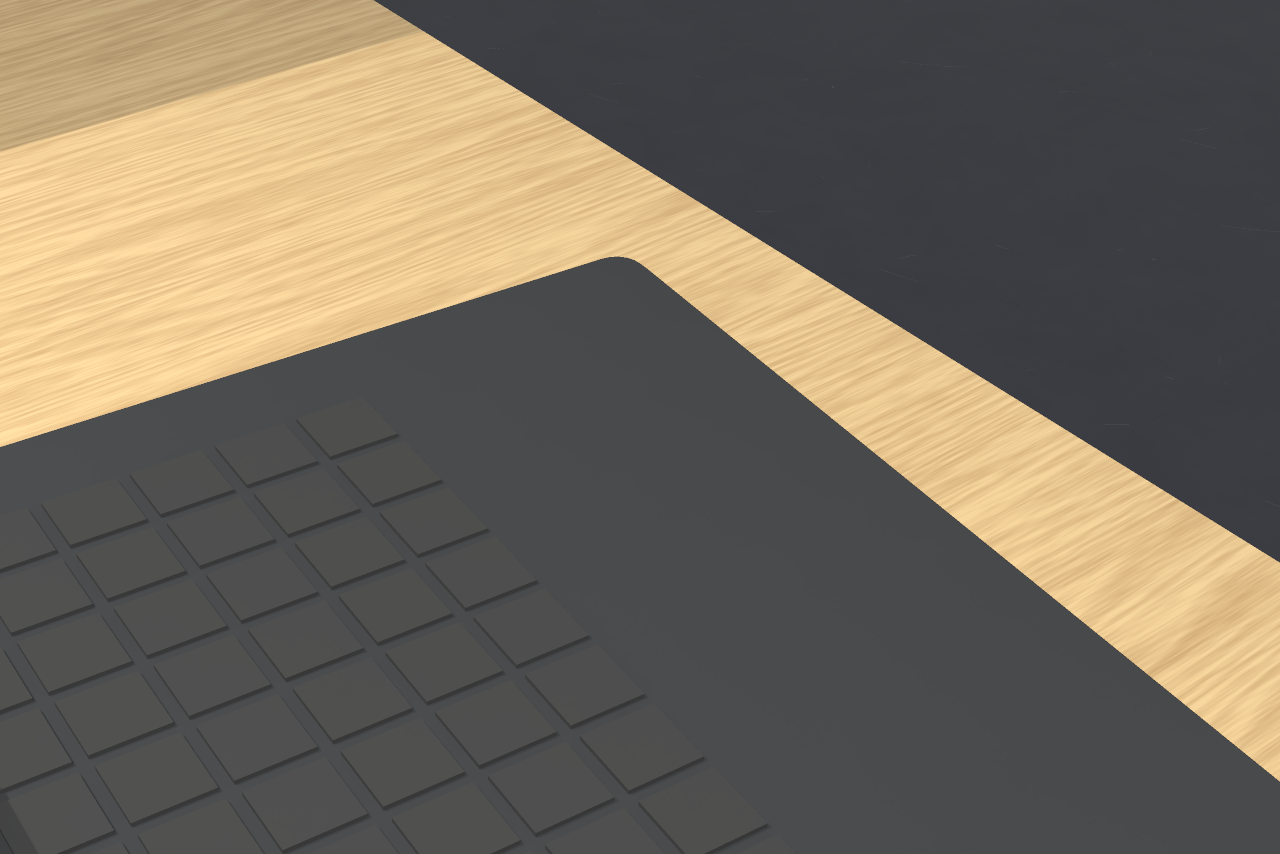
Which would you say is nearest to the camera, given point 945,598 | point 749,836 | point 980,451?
point 749,836

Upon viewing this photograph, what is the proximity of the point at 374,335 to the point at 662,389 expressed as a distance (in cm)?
6.8

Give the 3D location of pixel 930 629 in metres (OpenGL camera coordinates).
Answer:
(0.056, -0.039, -0.406)

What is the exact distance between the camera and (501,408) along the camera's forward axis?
461 millimetres

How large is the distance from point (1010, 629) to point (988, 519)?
0.055 meters

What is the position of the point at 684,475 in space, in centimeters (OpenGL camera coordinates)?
(0.9, -1.0, -44.3)

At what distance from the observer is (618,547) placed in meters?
0.423

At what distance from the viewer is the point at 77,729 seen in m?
0.374

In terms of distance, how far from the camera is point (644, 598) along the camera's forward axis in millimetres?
410

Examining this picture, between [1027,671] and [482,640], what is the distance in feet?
0.338

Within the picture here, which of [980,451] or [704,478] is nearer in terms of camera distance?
[704,478]

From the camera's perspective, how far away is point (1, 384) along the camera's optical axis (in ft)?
1.596

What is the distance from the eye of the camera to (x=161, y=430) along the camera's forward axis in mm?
450

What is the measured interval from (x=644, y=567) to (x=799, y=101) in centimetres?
159.5

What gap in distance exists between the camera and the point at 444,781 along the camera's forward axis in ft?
1.206

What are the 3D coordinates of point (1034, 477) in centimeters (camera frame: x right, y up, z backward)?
(8.8, -1.1, -47.1)

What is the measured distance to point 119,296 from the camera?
20.42 inches

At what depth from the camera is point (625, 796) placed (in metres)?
0.367

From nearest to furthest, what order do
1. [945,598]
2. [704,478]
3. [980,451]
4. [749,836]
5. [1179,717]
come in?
1. [749,836]
2. [1179,717]
3. [945,598]
4. [704,478]
5. [980,451]

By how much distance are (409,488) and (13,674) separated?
8.9 centimetres

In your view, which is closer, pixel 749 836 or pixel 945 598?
pixel 749 836

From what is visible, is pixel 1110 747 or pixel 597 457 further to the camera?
pixel 597 457

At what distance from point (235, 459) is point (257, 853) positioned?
111 mm
